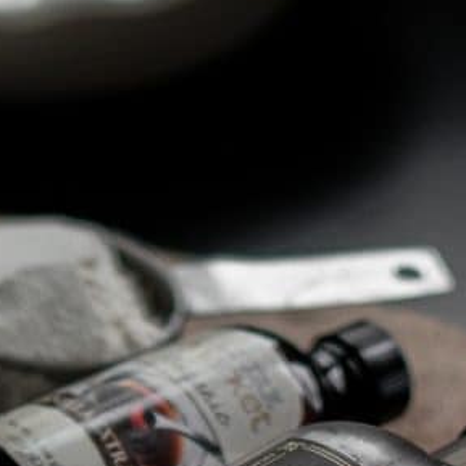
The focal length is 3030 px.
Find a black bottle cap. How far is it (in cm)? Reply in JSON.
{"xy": [361, 373], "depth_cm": 80.1}
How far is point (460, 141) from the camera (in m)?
1.00
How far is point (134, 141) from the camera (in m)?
1.00
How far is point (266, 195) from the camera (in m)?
0.97
